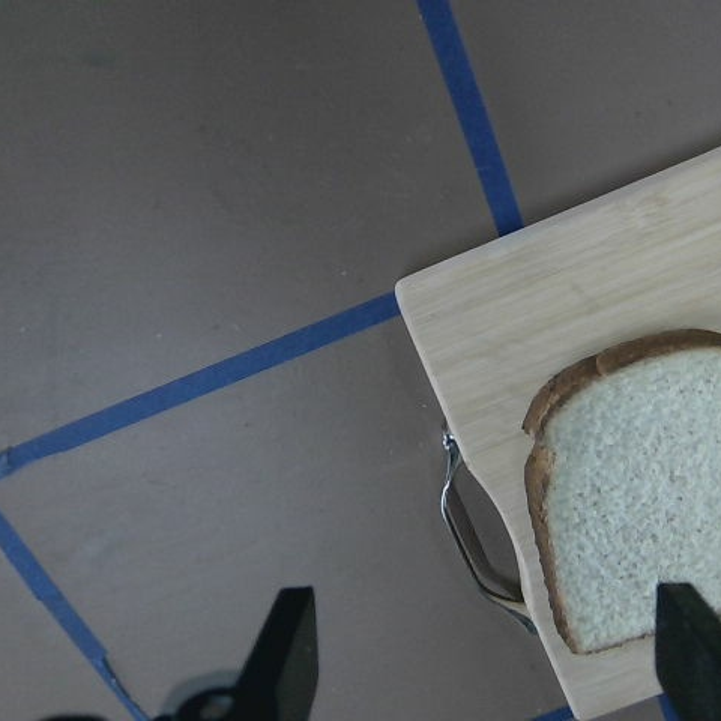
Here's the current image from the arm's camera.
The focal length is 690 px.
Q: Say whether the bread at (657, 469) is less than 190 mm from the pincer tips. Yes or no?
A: Yes
